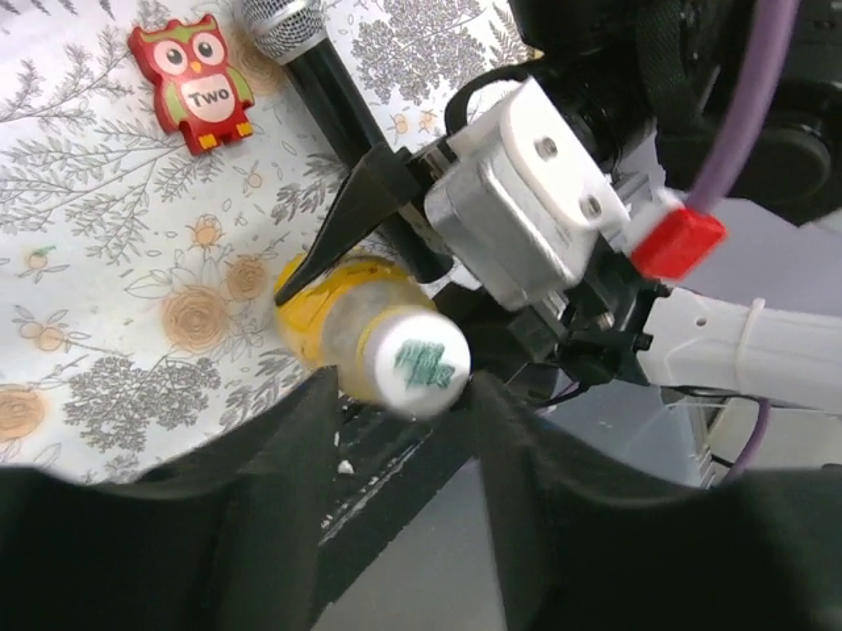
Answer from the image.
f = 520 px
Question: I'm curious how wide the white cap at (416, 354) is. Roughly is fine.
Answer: 3 centimetres

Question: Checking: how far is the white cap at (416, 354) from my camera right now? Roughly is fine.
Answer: 15 centimetres

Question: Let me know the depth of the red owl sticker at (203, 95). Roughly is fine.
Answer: 30 centimetres

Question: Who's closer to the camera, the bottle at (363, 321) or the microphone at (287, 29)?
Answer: the bottle

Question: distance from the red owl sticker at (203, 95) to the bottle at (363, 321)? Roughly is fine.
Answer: 21 centimetres

